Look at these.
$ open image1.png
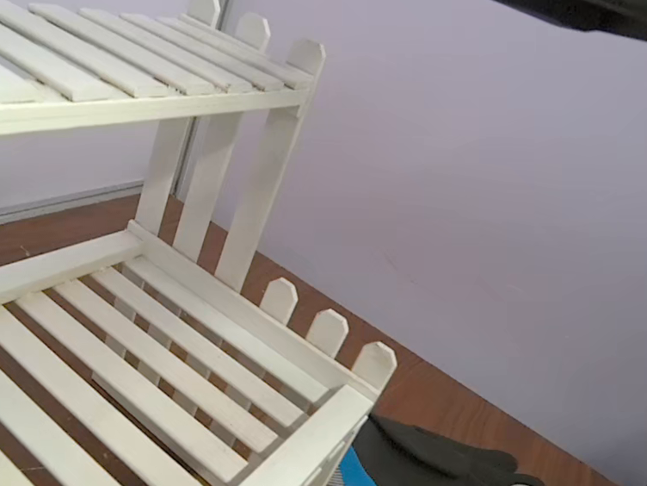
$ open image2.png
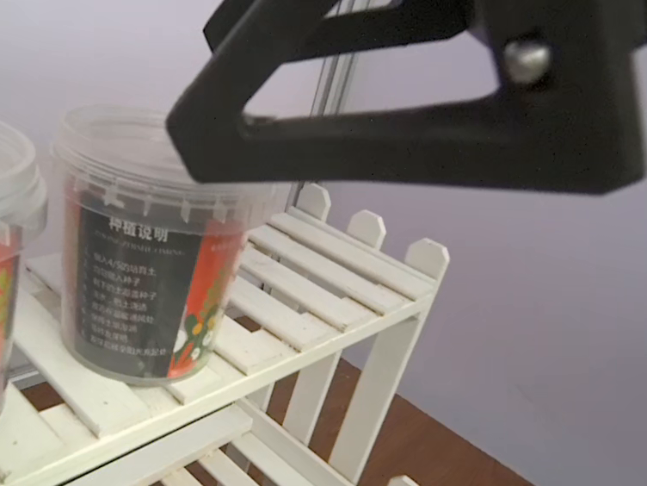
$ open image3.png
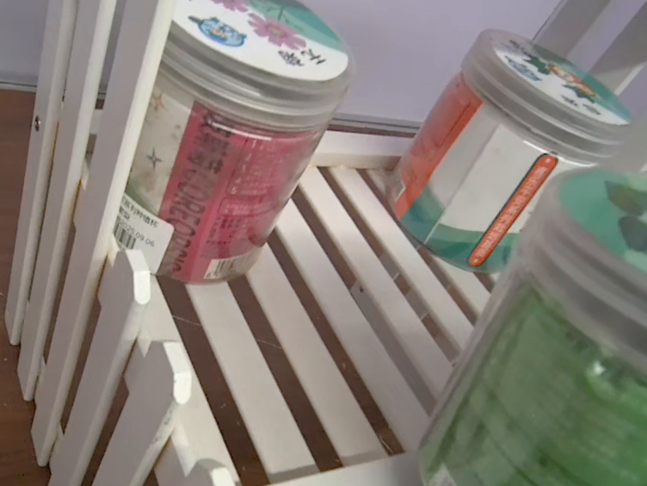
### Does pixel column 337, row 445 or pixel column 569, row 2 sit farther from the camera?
Between pixel column 337, row 445 and pixel column 569, row 2, the one lying at greater depth is pixel column 569, row 2.

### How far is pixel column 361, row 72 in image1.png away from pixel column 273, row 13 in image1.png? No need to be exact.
Measured in 3D, the distance from pixel column 361, row 72 in image1.png to pixel column 273, row 13 in image1.png is 142mm.

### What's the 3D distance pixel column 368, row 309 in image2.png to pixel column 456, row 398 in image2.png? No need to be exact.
Between pixel column 368, row 309 in image2.png and pixel column 456, row 398 in image2.png, the distance is 531mm.

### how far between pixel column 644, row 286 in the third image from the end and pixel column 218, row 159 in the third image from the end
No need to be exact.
The Euclidean distance from pixel column 644, row 286 in the third image from the end to pixel column 218, row 159 in the third image from the end measures 501mm.

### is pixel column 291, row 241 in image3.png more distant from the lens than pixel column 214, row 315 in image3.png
Yes

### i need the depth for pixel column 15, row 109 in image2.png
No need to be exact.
The distance between the lens and pixel column 15, row 109 in image2.png is 484mm.

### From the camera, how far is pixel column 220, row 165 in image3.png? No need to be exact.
The distance from the camera to pixel column 220, row 165 in image3.png is 203mm.

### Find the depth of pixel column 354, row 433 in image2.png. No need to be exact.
From where the picture was taken, pixel column 354, row 433 in image2.png is about 355mm away.

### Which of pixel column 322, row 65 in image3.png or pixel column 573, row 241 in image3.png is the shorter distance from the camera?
Pixel column 322, row 65 in image3.png and pixel column 573, row 241 in image3.png differ in depth, and the closer of them is pixel column 573, row 241 in image3.png.

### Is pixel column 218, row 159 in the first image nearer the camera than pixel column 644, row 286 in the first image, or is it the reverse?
Comparing how far pixel column 218, row 159 in the first image and pixel column 644, row 286 in the first image are from the camera, the nearer is pixel column 218, row 159 in the first image.

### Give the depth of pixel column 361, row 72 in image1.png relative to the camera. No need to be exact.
The camera sees pixel column 361, row 72 in image1.png at a depth of 758mm.

